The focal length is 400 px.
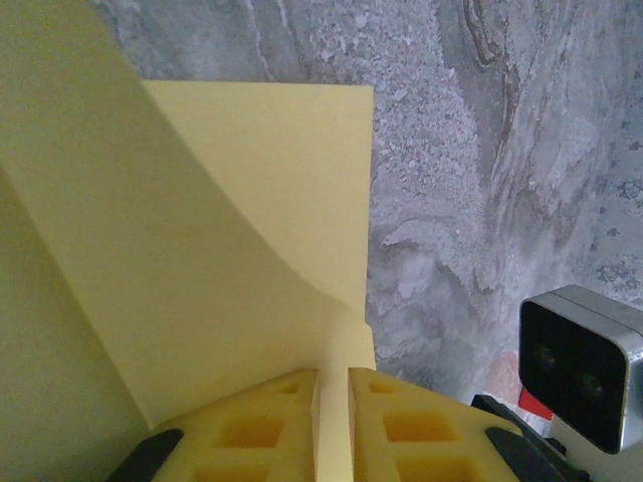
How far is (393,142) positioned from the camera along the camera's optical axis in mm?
104

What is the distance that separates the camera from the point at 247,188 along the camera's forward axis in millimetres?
68

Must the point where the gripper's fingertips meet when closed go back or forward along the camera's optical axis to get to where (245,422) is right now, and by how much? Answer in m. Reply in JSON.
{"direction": "back", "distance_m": 0.023}

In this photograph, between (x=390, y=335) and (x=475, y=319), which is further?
(x=475, y=319)

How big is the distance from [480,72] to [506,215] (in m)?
0.081

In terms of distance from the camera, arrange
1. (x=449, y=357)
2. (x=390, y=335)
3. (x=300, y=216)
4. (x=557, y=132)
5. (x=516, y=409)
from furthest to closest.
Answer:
(x=516, y=409), (x=557, y=132), (x=449, y=357), (x=390, y=335), (x=300, y=216)

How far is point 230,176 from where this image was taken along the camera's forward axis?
0.212 ft

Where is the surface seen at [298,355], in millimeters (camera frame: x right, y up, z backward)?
(-6, -25, -86)

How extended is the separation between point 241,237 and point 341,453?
0.072 m

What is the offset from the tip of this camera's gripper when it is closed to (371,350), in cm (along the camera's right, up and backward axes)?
(1.1, 0.4, -1.8)

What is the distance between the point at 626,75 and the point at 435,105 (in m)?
0.411

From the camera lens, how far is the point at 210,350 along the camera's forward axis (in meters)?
0.069

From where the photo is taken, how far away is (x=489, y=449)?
2.24 inches

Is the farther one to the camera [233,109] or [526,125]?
[526,125]

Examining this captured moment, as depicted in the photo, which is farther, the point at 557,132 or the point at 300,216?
the point at 557,132

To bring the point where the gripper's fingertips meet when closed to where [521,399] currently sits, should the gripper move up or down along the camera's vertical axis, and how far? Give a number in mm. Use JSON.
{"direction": "down", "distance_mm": 99}

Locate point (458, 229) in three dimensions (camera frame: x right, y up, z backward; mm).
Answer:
(51, 5, -151)

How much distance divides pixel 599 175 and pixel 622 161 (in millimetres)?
168

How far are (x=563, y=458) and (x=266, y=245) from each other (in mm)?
155

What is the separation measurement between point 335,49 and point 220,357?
2.56 inches

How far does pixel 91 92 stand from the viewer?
0.048 m

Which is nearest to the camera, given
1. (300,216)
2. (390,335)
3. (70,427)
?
(70,427)

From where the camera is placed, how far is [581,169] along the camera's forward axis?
31.8 cm

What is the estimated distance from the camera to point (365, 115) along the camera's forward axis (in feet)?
0.290

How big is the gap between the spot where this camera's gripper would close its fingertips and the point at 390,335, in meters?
0.040

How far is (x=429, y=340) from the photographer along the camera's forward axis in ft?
0.504

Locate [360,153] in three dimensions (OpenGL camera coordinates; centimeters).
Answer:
(0.8, 2.0, -8.9)
